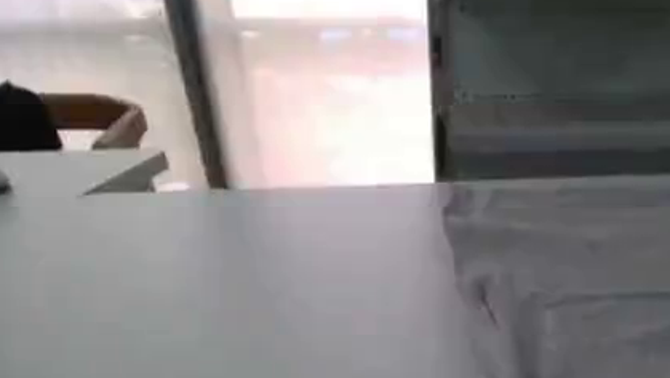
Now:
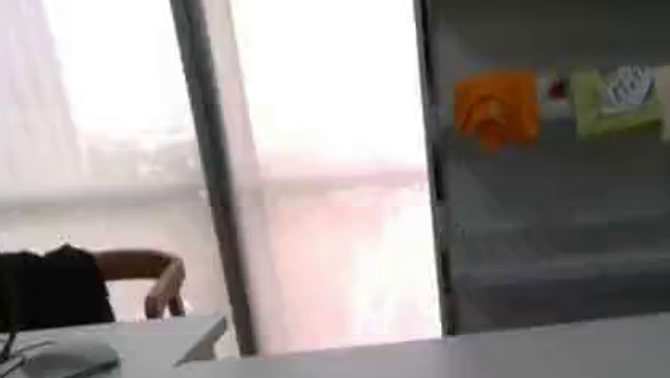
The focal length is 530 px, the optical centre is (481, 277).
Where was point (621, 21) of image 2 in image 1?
out of view
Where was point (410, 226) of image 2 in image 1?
[406, 89]
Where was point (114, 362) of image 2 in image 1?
[1, 188]
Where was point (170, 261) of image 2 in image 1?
[128, 109]
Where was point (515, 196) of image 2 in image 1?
[529, 56]
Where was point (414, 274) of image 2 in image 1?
[409, 146]
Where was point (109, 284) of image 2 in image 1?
[60, 130]
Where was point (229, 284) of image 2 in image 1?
[202, 143]
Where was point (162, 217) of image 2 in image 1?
[121, 59]
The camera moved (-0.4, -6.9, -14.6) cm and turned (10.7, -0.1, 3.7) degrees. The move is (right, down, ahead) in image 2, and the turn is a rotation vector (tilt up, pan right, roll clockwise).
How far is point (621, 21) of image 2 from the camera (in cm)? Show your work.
Same point in image 1: out of view, so can't triangulate
Depth by eye ≈ 149.0 cm
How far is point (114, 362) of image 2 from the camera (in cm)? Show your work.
Same point in image 1: (1, 188)
Lens distortion: small
With the camera's turn undone = (1, 188) rotated by (-10.7, 0.1, -3.7) degrees = (5, 318)
Shift in x = 5 − 114 = -109 px
Pixels from centre = 5 − 481 = -476 px
Depth = (focal length × move right − pixels from centre × move ahead) / shift = (530 × (-0.4) − (-476) × (-14.6)) / (-109) = (-212 − 6949.6) / (-109) = -7161.6 / (-109) = 65.7 cm
